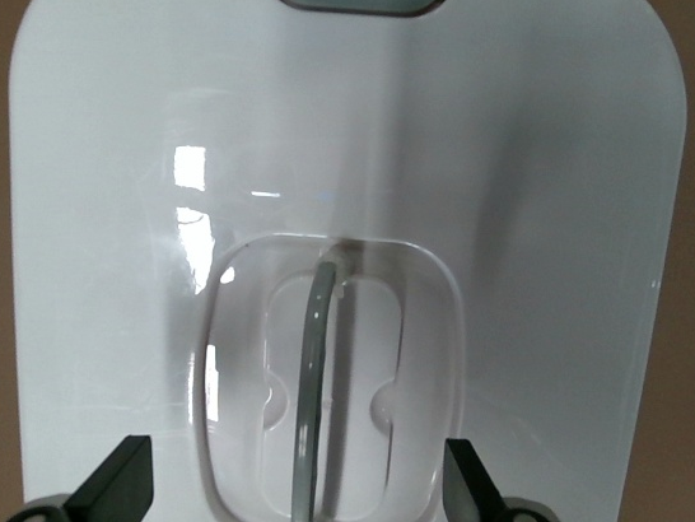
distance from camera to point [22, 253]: 0.173 meters
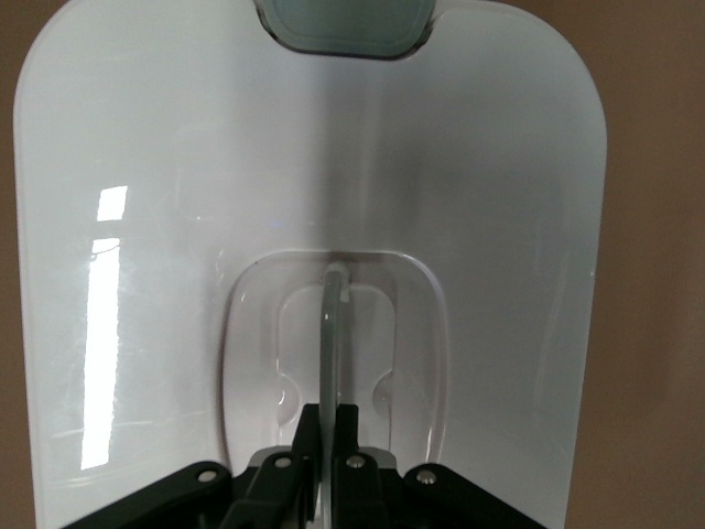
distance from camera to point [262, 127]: 0.168 meters
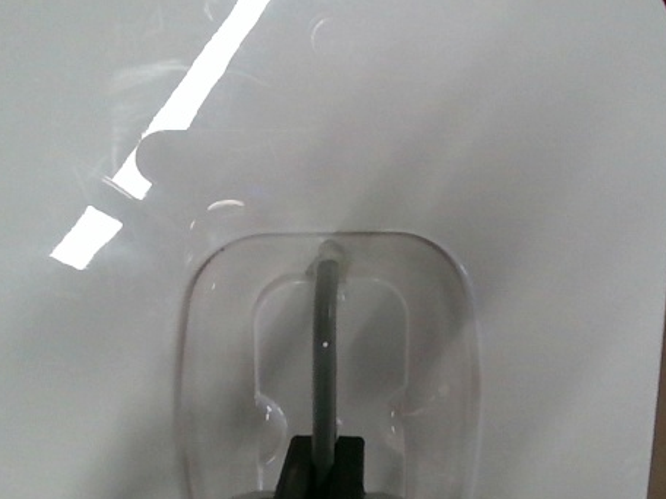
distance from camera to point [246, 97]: 0.168 meters
